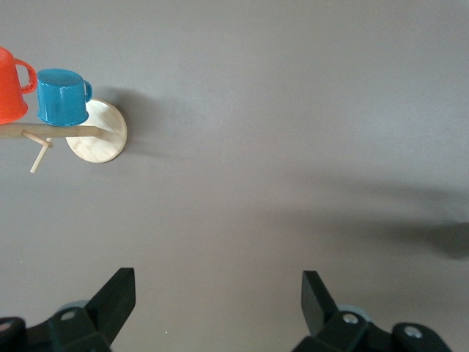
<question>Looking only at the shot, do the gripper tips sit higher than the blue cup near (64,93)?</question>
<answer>no</answer>
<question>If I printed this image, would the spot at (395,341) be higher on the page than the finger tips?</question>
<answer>no</answer>
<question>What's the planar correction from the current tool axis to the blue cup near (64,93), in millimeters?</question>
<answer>left 256 millimeters, then up 170 millimeters</answer>
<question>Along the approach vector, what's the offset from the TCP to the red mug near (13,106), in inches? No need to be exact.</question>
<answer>7 inches</answer>
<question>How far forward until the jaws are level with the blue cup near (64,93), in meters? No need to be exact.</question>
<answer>0.28 meters</answer>
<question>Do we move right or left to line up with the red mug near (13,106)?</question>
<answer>left</answer>
